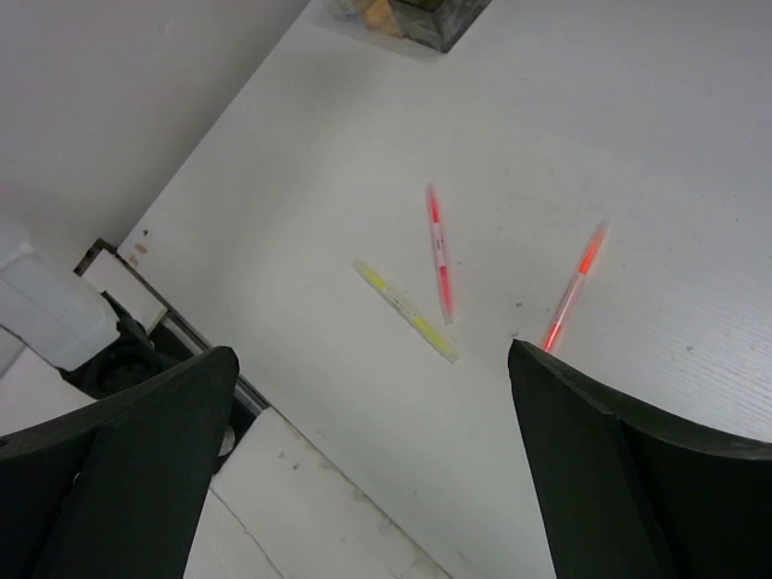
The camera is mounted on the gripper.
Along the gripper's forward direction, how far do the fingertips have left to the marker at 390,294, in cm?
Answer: 21.4 cm
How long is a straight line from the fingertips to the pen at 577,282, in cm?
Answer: 29.0 cm
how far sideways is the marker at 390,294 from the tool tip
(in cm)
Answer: right by 0.8 cm
